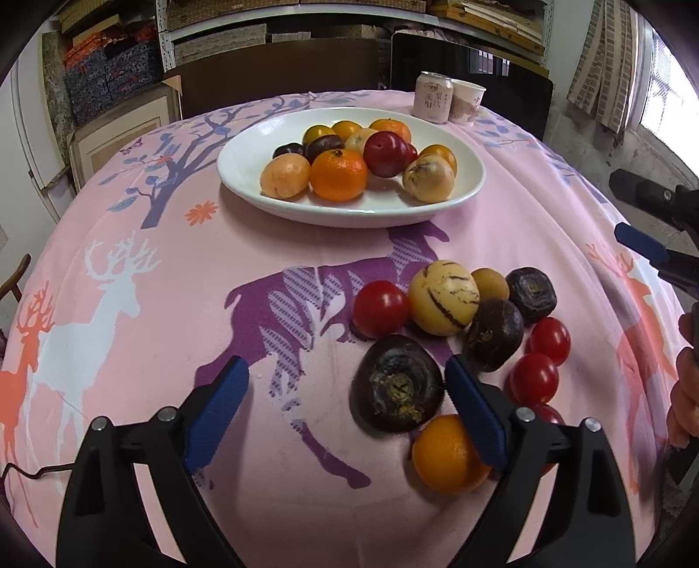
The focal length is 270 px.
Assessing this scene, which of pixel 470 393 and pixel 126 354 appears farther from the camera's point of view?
pixel 126 354

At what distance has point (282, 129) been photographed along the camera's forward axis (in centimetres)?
27.7

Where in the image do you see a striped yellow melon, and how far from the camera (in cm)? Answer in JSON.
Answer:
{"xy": [444, 297], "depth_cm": 12.5}

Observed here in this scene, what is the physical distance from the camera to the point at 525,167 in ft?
0.947

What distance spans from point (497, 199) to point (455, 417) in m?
0.236

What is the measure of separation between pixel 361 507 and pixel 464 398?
0.068 m

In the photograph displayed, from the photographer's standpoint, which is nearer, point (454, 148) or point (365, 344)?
point (365, 344)

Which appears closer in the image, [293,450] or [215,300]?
[293,450]

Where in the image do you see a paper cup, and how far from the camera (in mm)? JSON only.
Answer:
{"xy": [468, 102], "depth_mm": 355}

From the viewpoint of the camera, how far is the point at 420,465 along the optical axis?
0.284 ft

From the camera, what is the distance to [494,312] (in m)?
0.117

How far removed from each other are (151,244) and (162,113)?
1.019m

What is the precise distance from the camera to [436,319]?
0.422ft

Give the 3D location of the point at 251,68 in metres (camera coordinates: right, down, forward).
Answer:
(-0.368, -0.863, 0.744)

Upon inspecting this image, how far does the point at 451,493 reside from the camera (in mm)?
80

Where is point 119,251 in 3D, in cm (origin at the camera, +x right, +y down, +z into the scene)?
(-21.0, -3.3, 18.2)

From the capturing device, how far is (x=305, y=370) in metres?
0.134

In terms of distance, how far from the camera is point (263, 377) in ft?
0.428

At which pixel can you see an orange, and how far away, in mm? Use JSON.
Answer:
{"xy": [446, 455], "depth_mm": 82}

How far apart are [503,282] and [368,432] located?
11.3 cm

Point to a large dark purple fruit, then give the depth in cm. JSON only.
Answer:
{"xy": [396, 383], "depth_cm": 11.1}

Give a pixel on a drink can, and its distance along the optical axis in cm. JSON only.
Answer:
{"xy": [433, 97], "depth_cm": 34.4}

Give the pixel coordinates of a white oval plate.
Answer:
(245,184)
